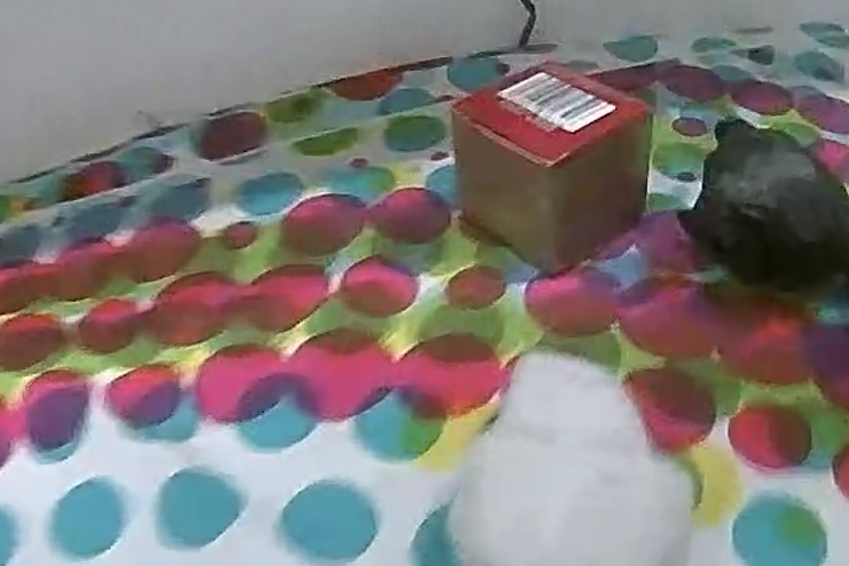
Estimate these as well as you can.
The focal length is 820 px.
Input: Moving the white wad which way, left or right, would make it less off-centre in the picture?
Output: left
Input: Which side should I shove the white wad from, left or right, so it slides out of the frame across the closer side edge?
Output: left
